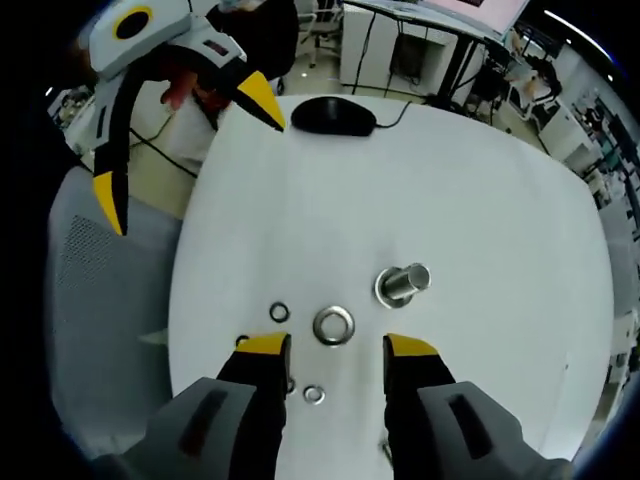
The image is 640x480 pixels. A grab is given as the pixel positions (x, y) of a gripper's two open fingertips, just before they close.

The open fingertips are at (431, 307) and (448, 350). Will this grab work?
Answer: No

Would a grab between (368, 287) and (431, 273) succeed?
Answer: Yes

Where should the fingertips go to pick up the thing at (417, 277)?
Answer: [[390, 260], [411, 309]]

